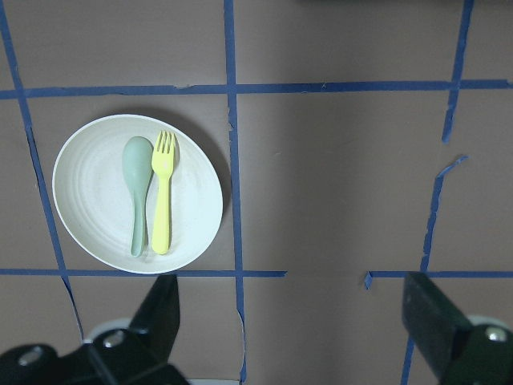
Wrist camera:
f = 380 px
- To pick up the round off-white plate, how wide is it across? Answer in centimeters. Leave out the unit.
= 19.7
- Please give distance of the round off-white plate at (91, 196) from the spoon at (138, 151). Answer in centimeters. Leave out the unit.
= 9.0
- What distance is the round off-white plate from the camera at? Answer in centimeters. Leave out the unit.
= 45.9
